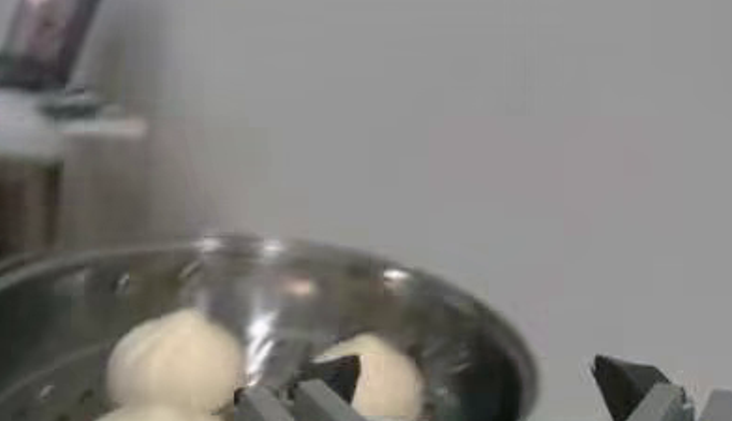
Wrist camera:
which of the spot at pixel column 165, row 343 and the spot at pixel column 216, row 62 does the camera see from farther away
Tell me briefly.
The spot at pixel column 216, row 62, I'd say.

What distance is the spot at pixel column 115, row 365 from the camera at? Tell me briefly.
It's about 37.5 cm away.

Distance from camera: which is greater, the spot at pixel column 701, row 232 or the spot at pixel column 197, row 335? Tell me briefly.
Probably the spot at pixel column 701, row 232.

I want to know how far the spot at pixel column 272, row 294 is from the camera. Tell me briefly.
I'd estimate 47.5 cm.

Need depth of the spot at pixel column 214, row 195 from the camera. Tell me briefly.
Depth: 101.3 cm.

What's the spatial distance between the spot at pixel column 115, row 365 and the spot at pixel column 165, row 343? Tell me briefly.
Approximately 3.6 cm.

